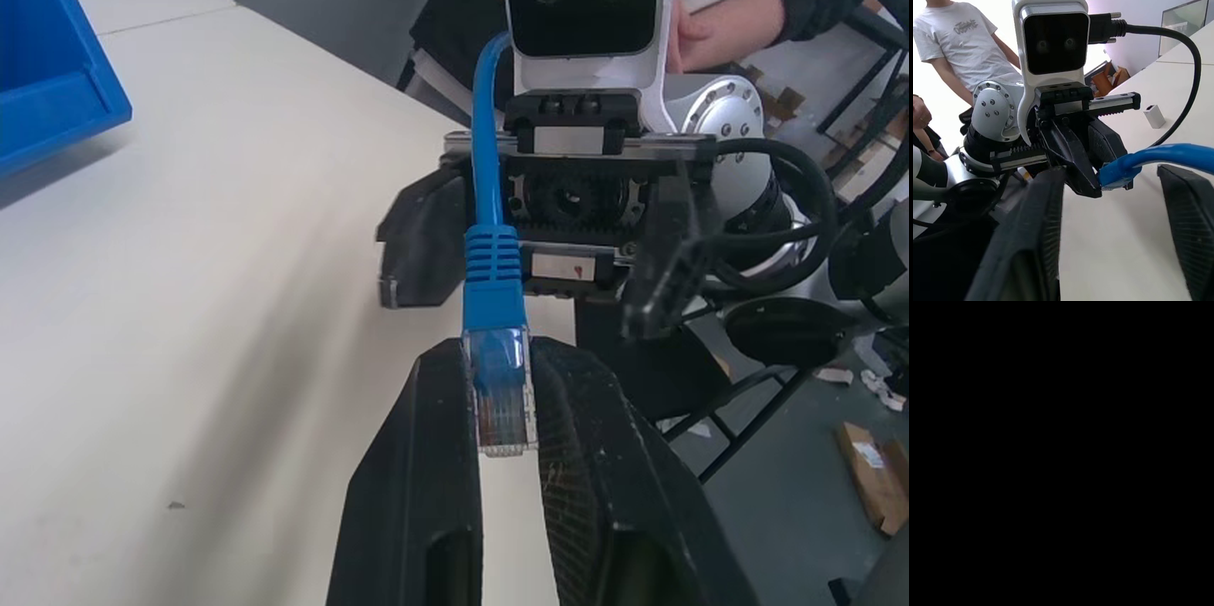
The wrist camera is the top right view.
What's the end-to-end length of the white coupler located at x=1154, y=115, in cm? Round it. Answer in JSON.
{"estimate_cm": 4}
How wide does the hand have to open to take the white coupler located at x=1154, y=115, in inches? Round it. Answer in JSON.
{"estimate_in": 1}
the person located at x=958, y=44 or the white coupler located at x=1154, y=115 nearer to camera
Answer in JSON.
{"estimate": "white coupler"}
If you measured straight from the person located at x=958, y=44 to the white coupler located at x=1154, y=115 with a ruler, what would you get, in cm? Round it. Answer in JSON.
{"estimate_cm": 100}
